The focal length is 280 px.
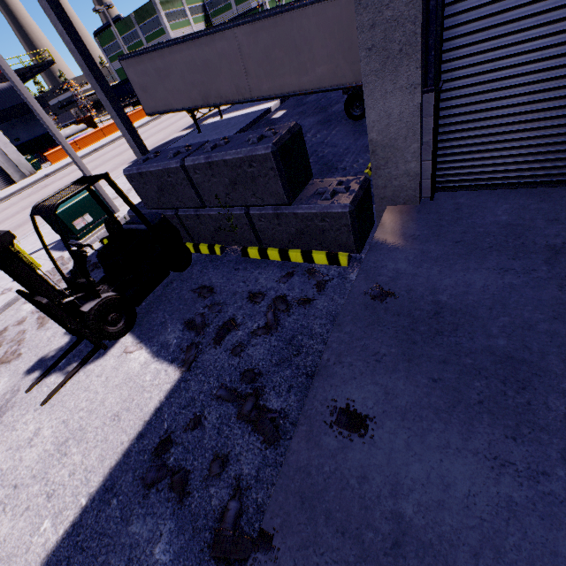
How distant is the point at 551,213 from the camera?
139 inches

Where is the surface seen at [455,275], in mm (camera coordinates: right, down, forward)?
(2008, -87, 3287)

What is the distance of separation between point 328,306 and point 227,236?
296cm

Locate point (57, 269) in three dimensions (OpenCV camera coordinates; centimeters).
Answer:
(-388, -24, 488)

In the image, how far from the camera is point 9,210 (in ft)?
60.5

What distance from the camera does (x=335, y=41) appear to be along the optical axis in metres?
10.2

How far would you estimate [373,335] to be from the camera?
3045 millimetres

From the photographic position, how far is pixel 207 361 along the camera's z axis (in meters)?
4.00

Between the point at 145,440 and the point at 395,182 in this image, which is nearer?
the point at 145,440

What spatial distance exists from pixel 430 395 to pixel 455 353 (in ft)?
1.59

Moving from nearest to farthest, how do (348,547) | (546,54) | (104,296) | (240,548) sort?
1. (348,547)
2. (240,548)
3. (546,54)
4. (104,296)

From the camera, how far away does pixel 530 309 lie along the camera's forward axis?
108 inches

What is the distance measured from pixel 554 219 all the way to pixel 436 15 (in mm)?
2719

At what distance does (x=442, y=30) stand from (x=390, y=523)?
491cm

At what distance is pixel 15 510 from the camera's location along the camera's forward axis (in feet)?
10.7

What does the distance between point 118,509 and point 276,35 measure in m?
14.4

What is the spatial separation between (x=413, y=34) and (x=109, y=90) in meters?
6.20

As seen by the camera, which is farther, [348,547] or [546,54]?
[546,54]

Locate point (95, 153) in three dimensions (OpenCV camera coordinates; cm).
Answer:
(-1724, -1194, 2608)

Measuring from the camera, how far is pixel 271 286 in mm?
4758

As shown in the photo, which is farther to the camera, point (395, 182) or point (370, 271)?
point (395, 182)

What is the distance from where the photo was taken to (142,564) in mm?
2529

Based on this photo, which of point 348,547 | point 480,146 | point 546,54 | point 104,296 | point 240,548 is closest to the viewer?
point 348,547
